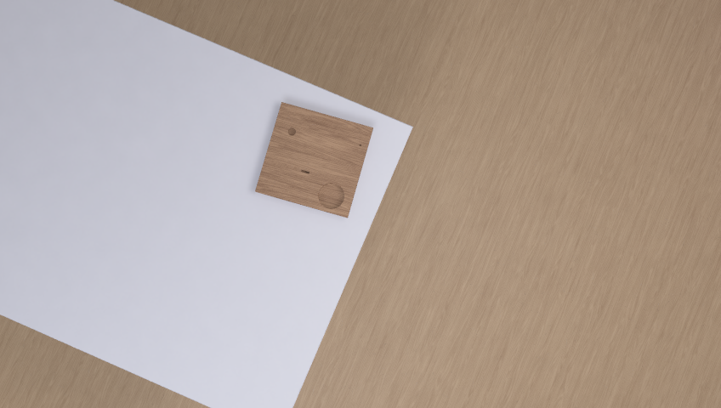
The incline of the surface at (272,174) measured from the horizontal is 0 degrees.
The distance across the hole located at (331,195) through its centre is 2.2 in.
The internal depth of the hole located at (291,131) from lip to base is 0.4 in.
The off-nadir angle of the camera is 4 degrees.
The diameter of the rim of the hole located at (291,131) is 0.6 in.
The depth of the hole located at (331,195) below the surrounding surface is 0.4 in.
